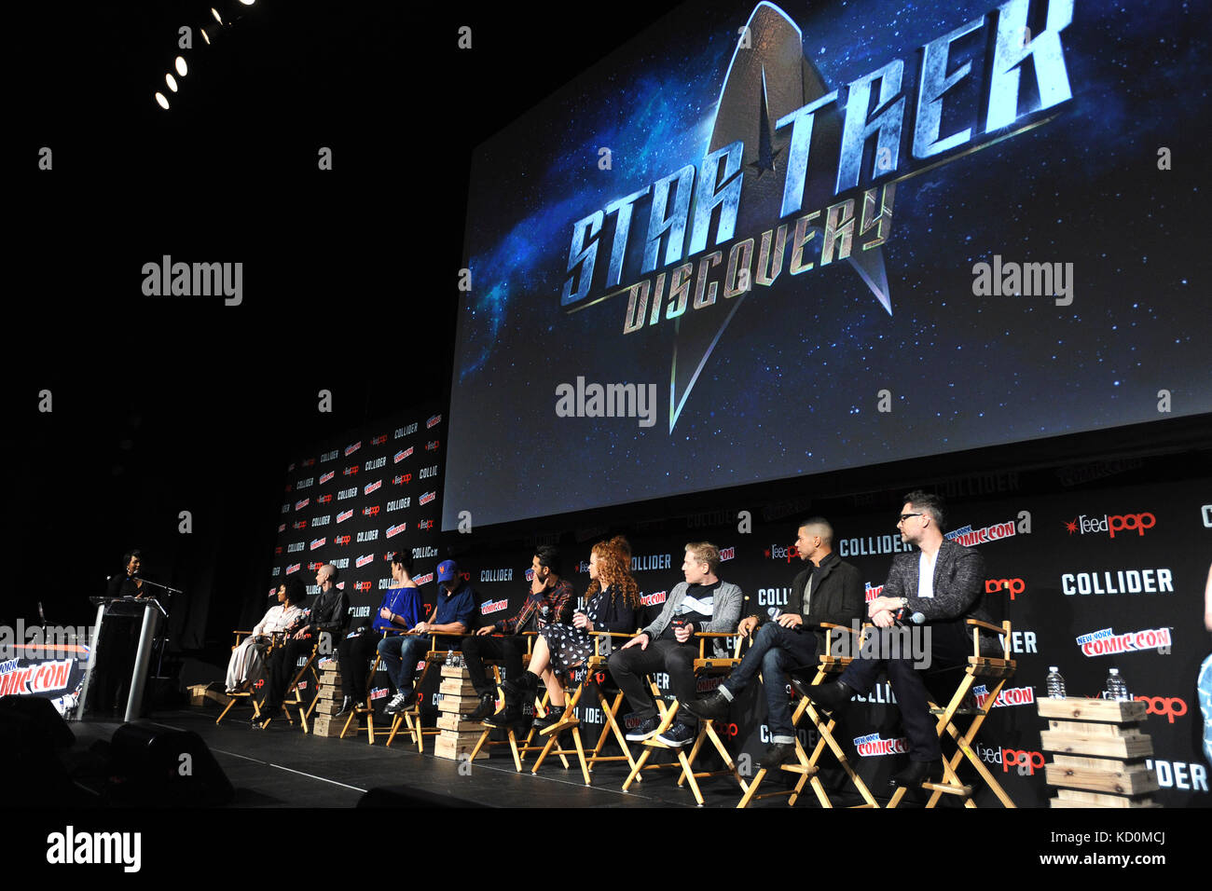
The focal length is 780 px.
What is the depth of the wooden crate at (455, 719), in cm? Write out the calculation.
Edge pixels: (436, 725), (481, 725)
True span ≈ 28.1 cm
Apparent span = 481 − 436 = 45 px
Depth = focal length × true span / apparent span = 780 × 28.1 / 45 = 487.1 cm
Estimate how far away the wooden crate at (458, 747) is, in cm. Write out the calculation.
Edge pixels: (434, 752), (489, 753)
True span ≈ 33.9 cm
Apparent span = √((489 − 434)² + (753 − 752)²) = 55 px
Depth = focal length × true span / apparent span = 780 × 33.9 / 55 = 480.8 cm
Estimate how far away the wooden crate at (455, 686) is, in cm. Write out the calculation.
Edge pixels: (438, 690), (477, 694)
True span ≈ 23.8 cm
Apparent span = √((477 − 438)² + (694 − 690)²) = 39 px
Depth = focal length × true span / apparent span = 780 × 23.8 / 39 = 476.0 cm
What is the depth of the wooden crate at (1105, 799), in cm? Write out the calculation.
Edge pixels: (1050, 799), (1153, 799)
True span ≈ 32.2 cm
Apparent span = 1153 − 1050 = 103 px
Depth = focal length × true span / apparent span = 780 × 32.2 / 103 = 243.8 cm
